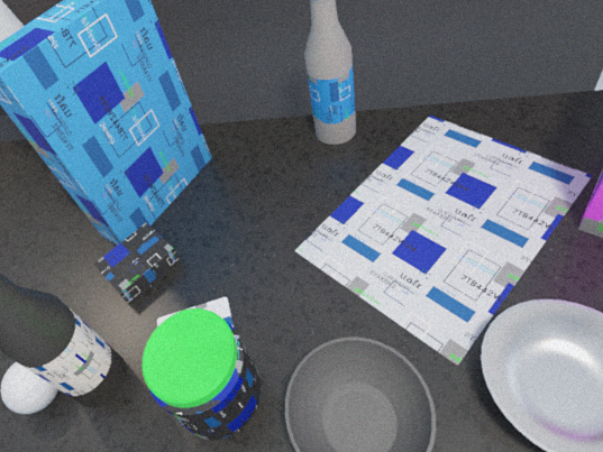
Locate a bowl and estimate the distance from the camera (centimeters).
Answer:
(361, 416), 44.3 centimeters

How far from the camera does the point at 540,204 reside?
1.838ft

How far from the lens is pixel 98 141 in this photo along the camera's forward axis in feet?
1.597

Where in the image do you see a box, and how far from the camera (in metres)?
(138, 263), 0.544 metres

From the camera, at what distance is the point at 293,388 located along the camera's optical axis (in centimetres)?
43.0

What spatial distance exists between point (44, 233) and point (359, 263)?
0.455 meters

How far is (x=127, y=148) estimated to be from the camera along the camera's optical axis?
1.732 ft

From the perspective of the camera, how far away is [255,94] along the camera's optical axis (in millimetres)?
916

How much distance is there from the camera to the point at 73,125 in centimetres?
45.1

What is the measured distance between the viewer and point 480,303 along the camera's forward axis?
49.8 centimetres

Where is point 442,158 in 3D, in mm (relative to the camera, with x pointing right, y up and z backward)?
(186, 92, -621)

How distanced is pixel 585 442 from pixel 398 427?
0.144 m

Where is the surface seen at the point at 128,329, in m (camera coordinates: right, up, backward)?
(-0.204, -0.120, -0.526)

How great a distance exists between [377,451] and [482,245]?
0.817 feet

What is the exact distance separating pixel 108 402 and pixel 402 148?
48.1 cm

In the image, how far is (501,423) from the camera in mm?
432

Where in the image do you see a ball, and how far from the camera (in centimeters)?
(26, 390), 44.3 centimeters
